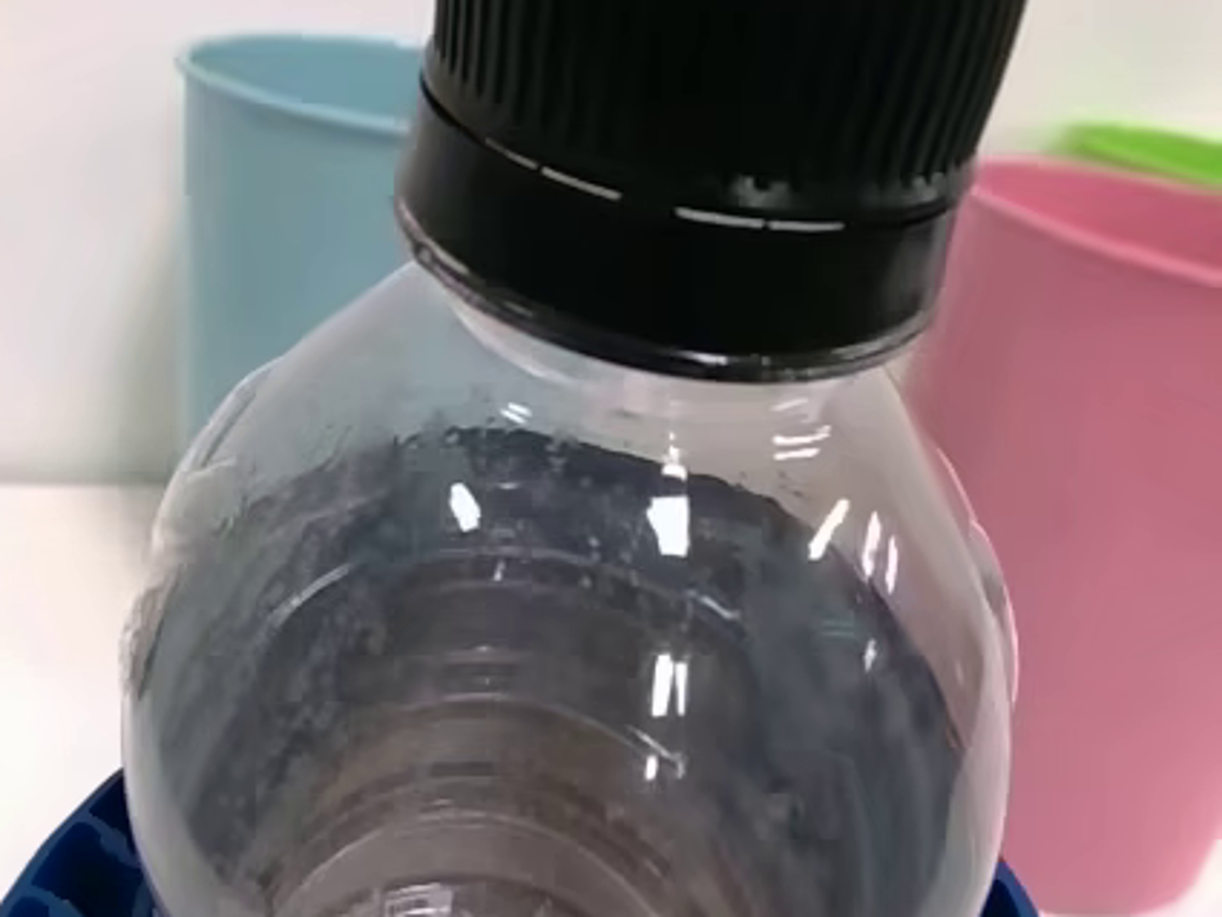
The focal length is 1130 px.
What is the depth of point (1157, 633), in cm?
33.1
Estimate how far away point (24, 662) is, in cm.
41.7
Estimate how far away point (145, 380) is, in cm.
52.3
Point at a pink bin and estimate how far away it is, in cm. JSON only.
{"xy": [1076, 363], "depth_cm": 31.8}
